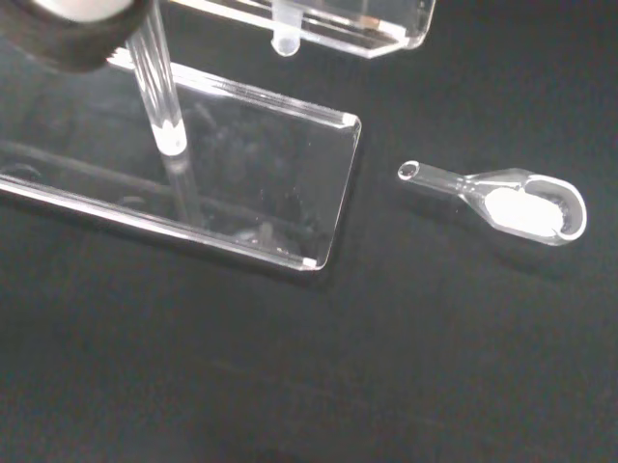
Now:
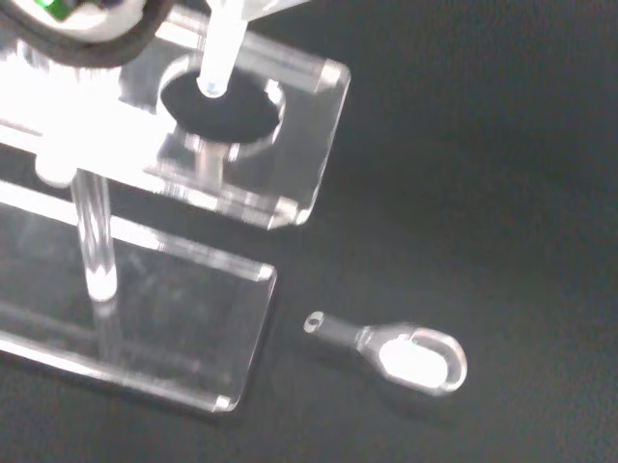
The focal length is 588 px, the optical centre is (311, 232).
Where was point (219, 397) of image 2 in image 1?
[306, 256]
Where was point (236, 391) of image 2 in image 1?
[323, 248]
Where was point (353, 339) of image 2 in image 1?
[455, 186]
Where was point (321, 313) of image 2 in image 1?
[415, 162]
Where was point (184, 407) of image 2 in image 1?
[270, 265]
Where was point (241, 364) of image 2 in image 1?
[328, 219]
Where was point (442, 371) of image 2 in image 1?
[557, 221]
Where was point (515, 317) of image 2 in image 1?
out of view
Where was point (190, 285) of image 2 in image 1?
[266, 135]
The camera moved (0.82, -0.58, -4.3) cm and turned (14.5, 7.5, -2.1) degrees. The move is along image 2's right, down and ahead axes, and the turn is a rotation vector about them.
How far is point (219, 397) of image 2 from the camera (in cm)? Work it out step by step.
Same point in image 1: (306, 256)
Lens distortion: small
With the camera's turn undone = (306, 256) rotated by (-14.5, -7.5, 2.1) degrees = (222, 409)
Shift in y = 409 − 397 = 12 px
Pixels from centre = 409 − 232 = 177 px
Depth = (focal length × move down − pixels from centre × move ahead) ÷ shift = (588 × (-0.58) − 177 × (-4.3)) ÷ 12 = (-341.04 − (-761.1)) ÷ 12 = 420.06 ÷ 12 = 35.0 cm
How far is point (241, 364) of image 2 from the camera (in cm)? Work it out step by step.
Same point in image 1: (328, 219)
Lens distortion: small
With the camera's turn undone = (328, 219) rotated by (-14.5, -7.5, 2.1) degrees = (247, 370)
Shift in x = 247 − 241 = 6 px, too small to triangulate
Depth ≈ 36.1 cm
